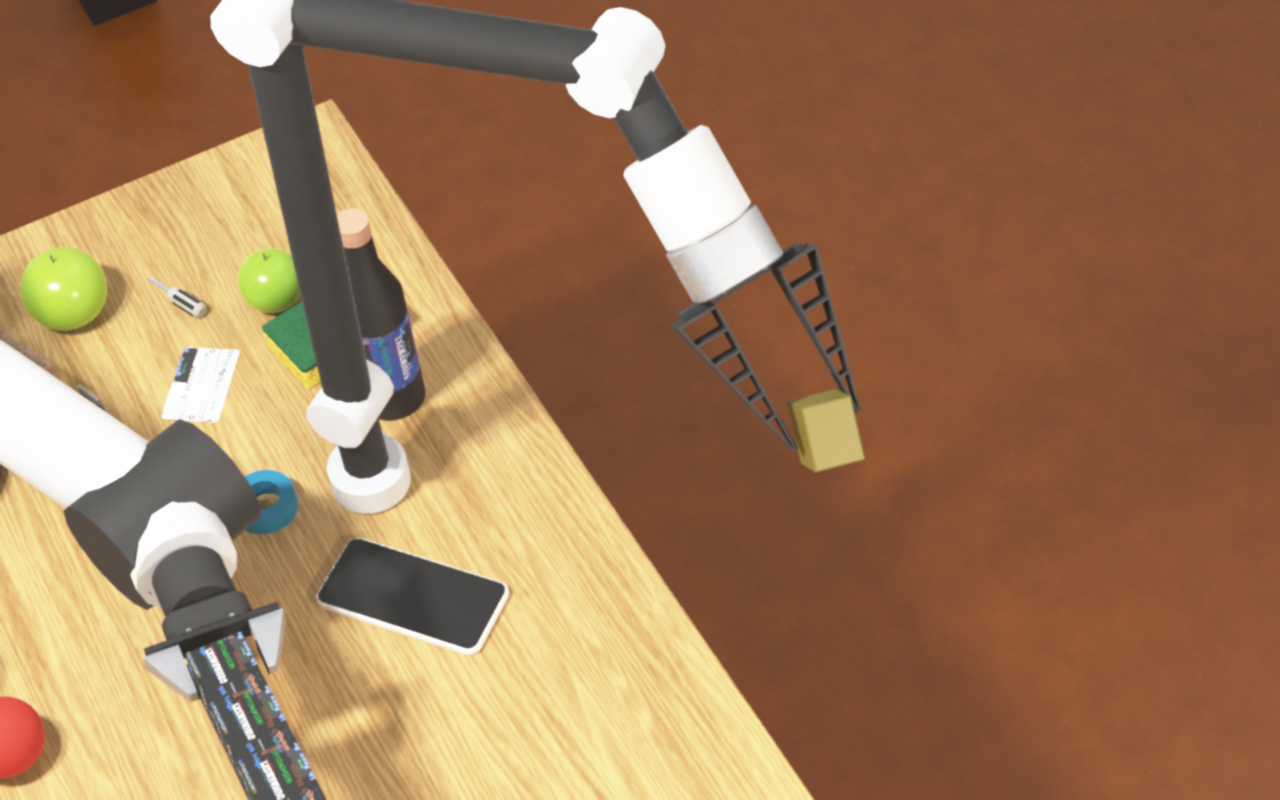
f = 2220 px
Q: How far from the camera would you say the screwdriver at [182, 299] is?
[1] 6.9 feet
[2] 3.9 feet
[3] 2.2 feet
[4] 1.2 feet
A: 1
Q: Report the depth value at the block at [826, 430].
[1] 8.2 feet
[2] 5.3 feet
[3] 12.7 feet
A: 2
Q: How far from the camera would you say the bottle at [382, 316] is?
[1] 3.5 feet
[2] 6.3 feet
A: 2
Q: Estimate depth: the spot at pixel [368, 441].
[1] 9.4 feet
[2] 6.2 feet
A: 2
